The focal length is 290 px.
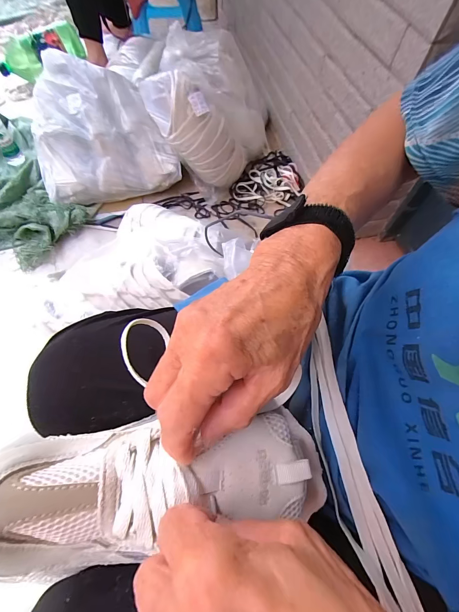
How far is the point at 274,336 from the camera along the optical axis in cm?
14.6

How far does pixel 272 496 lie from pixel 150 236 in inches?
24.23

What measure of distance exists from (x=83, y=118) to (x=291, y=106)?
631 millimetres

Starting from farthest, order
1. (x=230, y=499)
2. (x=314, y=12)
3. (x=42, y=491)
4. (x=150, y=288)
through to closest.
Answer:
(x=314, y=12) → (x=150, y=288) → (x=230, y=499) → (x=42, y=491)

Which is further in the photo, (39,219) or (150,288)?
(39,219)

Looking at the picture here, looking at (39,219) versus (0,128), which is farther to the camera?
(0,128)

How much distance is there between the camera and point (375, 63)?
0.565m

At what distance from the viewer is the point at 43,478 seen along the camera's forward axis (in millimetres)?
156

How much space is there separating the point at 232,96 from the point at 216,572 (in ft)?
3.406

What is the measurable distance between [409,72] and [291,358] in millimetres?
605

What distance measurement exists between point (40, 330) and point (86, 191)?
47.7 cm

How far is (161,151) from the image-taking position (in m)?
0.917

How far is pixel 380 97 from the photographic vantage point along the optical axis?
0.571 meters

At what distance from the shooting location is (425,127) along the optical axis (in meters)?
0.214

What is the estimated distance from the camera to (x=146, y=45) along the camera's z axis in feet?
3.643

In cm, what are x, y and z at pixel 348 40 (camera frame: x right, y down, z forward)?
(25.5, -57.1, 63.1)

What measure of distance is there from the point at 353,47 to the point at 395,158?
59.7 centimetres

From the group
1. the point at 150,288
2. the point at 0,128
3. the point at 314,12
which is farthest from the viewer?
the point at 0,128

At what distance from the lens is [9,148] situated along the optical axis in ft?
3.359

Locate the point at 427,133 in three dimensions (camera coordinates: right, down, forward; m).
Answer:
(0.145, -0.126, 0.214)

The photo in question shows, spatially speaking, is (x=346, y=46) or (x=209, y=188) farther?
(x=209, y=188)

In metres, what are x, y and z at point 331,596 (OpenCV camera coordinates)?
(0.033, 0.093, 0.094)

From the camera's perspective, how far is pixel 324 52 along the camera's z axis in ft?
2.356
